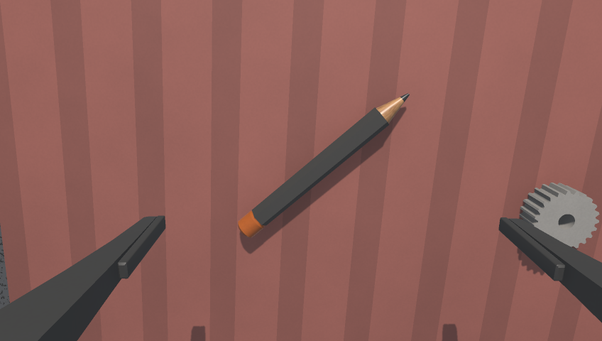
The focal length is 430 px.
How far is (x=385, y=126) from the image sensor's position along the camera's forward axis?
16.8 cm

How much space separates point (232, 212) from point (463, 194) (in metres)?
0.098

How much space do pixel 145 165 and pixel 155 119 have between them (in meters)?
0.020

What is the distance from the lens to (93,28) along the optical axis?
167 mm

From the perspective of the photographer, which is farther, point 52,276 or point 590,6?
point 52,276

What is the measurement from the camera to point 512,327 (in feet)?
0.643

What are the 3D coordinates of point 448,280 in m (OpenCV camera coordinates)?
(0.065, 0.049, 0.191)

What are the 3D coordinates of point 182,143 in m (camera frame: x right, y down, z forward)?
(-0.049, -0.011, 0.178)

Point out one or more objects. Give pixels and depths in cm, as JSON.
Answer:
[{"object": "pencil", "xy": [319, 167], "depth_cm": 17.0}, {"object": "gear", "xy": [558, 204], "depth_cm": 16.8}]

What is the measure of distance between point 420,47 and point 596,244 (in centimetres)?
11.5

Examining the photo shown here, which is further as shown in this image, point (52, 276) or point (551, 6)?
point (52, 276)

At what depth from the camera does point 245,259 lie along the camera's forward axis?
190 mm

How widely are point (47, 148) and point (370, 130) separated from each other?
13.3 centimetres

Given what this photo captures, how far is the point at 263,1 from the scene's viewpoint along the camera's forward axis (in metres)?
0.164

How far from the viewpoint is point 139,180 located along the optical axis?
0.182 metres

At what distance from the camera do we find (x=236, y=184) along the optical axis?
182 mm

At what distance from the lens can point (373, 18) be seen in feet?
0.539
